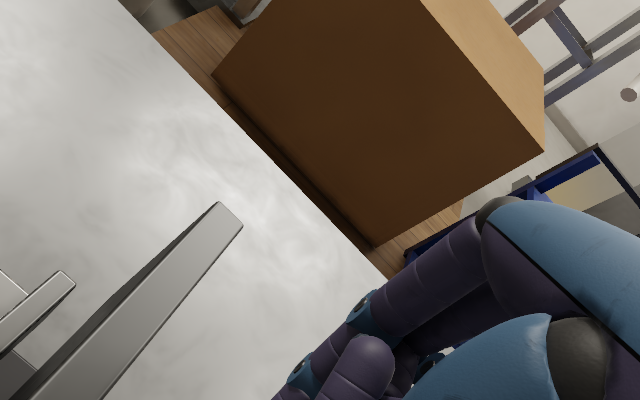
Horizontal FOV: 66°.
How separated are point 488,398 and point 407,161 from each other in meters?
1.625

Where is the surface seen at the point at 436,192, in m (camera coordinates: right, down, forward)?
(0.402, -0.026, 1.698)

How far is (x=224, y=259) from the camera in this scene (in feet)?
1.609

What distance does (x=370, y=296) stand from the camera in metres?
0.166

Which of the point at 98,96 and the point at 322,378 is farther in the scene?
the point at 98,96

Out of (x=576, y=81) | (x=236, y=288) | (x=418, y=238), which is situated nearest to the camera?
(x=236, y=288)

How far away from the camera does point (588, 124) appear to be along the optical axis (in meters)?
5.481

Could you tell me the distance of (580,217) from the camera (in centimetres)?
10.6

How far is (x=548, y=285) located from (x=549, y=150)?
5323 millimetres

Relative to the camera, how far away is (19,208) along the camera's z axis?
1.258ft

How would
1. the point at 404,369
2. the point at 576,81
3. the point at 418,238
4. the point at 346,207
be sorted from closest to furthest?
the point at 404,369 < the point at 346,207 < the point at 418,238 < the point at 576,81

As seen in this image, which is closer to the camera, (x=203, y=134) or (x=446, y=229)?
(x=203, y=134)

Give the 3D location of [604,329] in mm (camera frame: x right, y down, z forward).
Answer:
(44, 20, 77)

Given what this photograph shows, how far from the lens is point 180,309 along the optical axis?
433 mm

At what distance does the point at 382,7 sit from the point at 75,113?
1.161m

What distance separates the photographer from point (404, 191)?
5.713 ft

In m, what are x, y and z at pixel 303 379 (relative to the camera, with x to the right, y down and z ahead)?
(-0.006, 0.060, 0.166)

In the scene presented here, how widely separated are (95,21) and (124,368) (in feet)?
1.549

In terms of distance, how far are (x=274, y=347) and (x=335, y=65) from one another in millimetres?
1245

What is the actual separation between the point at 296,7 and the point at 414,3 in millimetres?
365

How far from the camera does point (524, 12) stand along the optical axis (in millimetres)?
2722

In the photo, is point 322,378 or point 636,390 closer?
point 636,390

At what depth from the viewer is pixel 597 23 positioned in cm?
493.9
